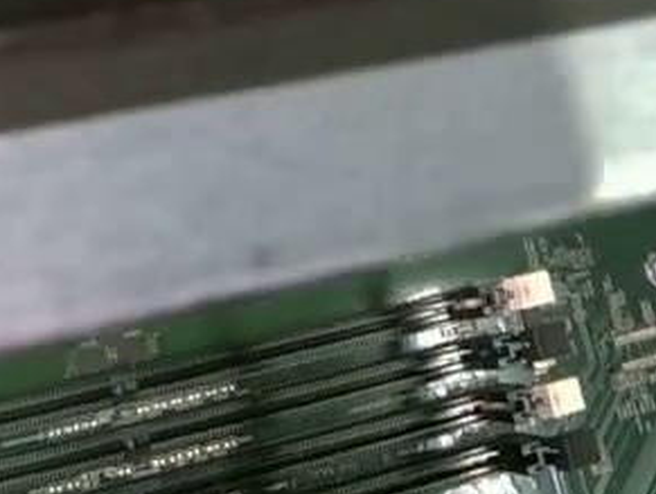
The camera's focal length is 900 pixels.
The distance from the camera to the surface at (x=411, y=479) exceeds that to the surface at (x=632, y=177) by 3.7 centimeters.
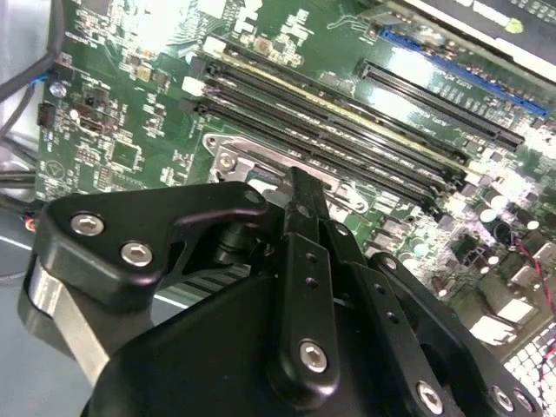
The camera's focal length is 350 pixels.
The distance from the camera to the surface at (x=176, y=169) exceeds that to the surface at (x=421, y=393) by 14.1 centimeters.
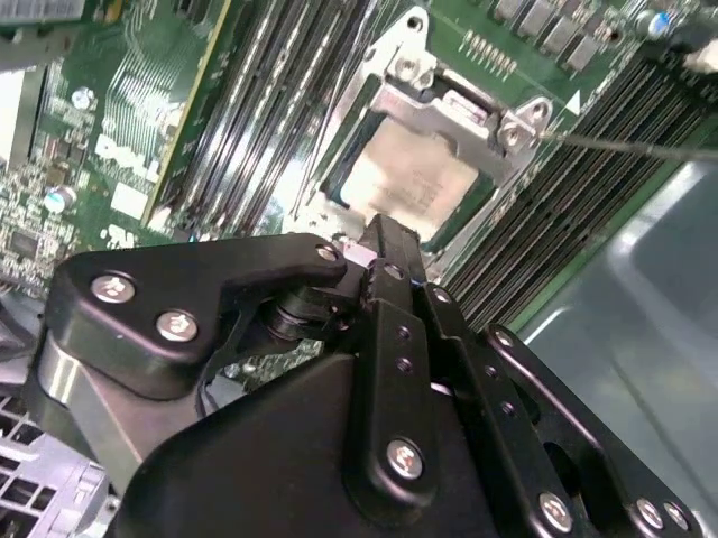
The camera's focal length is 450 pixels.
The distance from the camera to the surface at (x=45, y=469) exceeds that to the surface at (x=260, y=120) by 5.2 centimeters.
